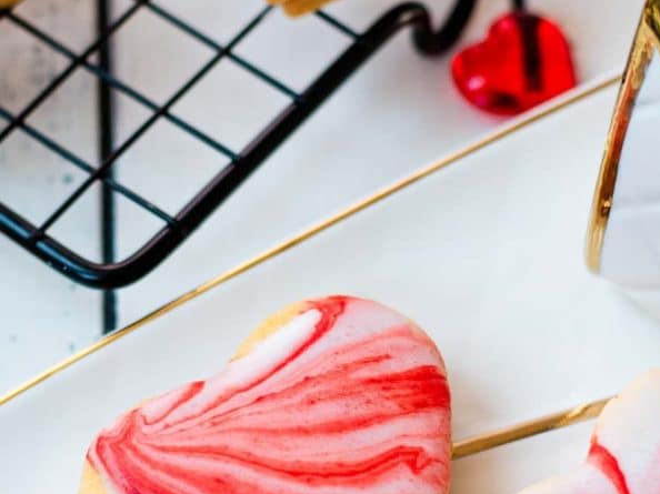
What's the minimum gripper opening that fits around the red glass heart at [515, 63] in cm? 2.3 centimeters
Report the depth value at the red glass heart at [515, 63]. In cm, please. 44.2 centimeters
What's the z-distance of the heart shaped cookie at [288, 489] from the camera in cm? 36.1 centimeters
